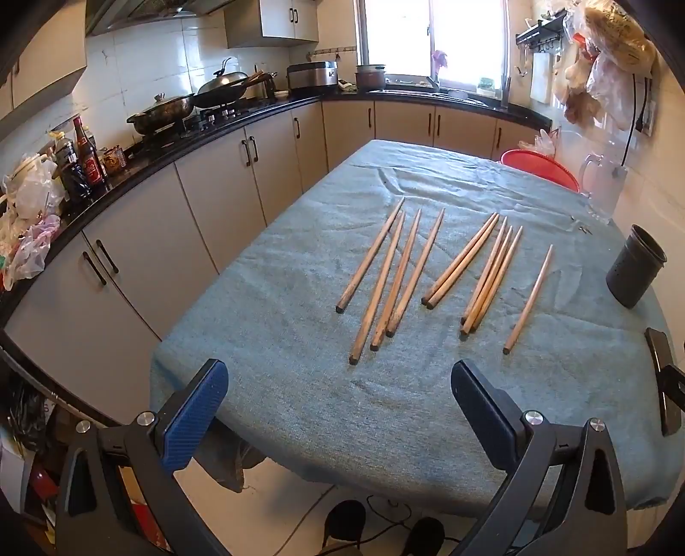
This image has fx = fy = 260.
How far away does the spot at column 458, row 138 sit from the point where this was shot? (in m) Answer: 1.260 metres
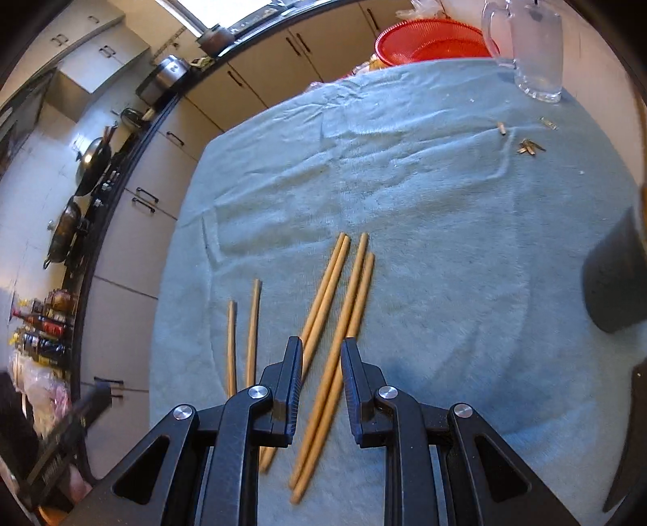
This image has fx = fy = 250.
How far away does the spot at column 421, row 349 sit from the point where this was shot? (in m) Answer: 0.166 metres
